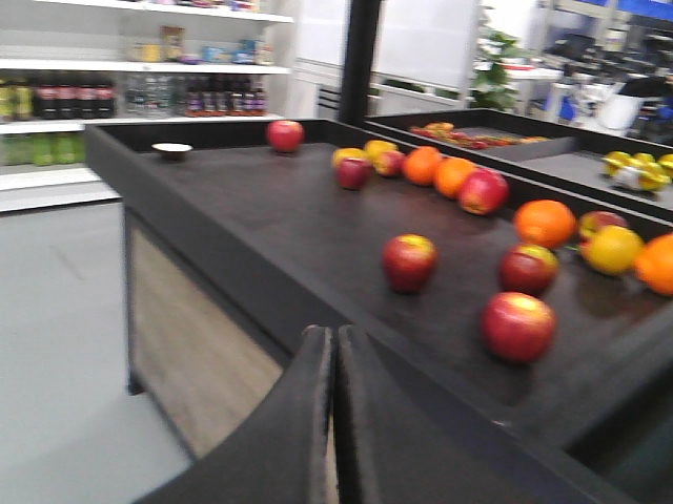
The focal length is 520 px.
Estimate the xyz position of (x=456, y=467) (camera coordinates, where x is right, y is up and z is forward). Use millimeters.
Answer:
(16, -29, 66)

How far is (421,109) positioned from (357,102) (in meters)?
0.782

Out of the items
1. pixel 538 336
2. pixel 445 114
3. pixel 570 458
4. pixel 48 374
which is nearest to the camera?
pixel 570 458

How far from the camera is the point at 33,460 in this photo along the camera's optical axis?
1.274 meters

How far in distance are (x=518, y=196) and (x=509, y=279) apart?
489 millimetres

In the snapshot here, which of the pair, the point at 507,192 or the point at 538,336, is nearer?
the point at 538,336

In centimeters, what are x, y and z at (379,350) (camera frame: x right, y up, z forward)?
(4.3, -11.0, 50.0)

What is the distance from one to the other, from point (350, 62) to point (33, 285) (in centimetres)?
150.0

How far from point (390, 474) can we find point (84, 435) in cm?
153.7

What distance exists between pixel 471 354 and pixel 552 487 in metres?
0.249

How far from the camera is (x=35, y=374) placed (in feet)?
5.134

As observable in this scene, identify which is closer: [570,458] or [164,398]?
[570,458]

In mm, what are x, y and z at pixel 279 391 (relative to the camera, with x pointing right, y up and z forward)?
(-9, -26, 88)

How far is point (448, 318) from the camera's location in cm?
69.0

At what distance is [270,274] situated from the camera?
25.54 inches

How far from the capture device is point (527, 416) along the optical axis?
16.64 inches

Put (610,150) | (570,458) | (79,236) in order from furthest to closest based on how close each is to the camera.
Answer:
(79,236)
(610,150)
(570,458)

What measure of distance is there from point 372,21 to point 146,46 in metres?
1.891

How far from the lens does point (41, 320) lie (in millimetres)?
1830

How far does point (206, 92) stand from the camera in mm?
3218

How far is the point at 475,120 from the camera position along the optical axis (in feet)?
7.010

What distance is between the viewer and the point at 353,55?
1.563 meters

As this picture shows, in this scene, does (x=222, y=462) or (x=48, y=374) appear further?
(x=48, y=374)
